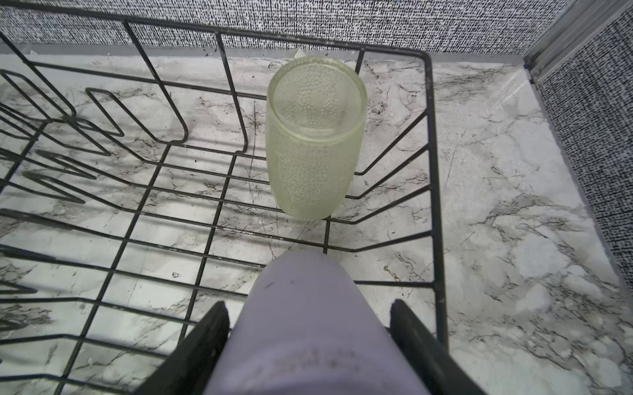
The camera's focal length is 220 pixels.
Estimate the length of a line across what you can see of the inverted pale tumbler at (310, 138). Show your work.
Actual size ≈ 5.8 cm
Opposite edges: (265, 133), (361, 144)
Size in pixels = √((361 - 265)² + (144 - 133)²) = 97 px
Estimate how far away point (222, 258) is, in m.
0.223
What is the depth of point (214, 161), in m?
0.264
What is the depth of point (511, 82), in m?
0.316
